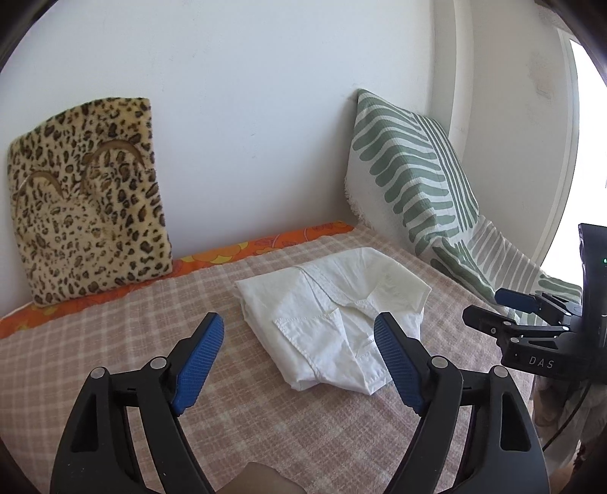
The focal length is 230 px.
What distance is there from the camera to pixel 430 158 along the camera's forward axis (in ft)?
2.130

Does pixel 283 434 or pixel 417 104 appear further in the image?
pixel 417 104

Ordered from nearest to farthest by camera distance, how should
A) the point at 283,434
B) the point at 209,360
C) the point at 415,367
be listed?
1. the point at 415,367
2. the point at 209,360
3. the point at 283,434

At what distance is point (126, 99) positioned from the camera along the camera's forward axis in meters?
0.264

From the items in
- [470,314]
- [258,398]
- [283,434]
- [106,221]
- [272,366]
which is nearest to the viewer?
[470,314]

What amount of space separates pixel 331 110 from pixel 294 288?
0.522m

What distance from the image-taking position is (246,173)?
0.529 m

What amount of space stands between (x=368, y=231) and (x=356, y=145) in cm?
25.4

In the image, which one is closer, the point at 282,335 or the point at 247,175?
the point at 282,335

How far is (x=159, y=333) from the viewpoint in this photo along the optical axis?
0.280m

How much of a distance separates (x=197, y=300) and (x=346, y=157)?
0.587 m

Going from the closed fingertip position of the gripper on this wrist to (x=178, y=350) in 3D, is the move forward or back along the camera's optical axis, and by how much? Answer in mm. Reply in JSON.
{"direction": "back", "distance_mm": 52}

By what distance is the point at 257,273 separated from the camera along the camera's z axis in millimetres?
427

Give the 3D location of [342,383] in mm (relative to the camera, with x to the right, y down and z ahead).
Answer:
(45, 139, 218)

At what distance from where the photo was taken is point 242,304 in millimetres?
333

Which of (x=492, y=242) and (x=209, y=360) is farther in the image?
(x=492, y=242)

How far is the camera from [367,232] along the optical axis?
609 mm

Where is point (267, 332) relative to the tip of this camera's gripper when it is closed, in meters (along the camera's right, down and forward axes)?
(-0.038, 0.060, 0.132)

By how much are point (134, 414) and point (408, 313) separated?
39.5 cm

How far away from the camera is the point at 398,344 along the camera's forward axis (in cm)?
8.4

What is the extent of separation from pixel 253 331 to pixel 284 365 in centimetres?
8.6

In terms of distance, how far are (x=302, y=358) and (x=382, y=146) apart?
58.9 cm

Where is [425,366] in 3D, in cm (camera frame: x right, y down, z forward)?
(4.6, 4.1, 6.9)

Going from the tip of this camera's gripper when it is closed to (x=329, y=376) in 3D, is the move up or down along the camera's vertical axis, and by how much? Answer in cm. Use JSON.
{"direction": "down", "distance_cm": 9.7}

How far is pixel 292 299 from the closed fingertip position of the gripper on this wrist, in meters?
0.182

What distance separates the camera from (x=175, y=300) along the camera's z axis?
1.115 ft

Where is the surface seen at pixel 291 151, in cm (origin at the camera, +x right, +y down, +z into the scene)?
(-2.1, -26.4, 57.0)
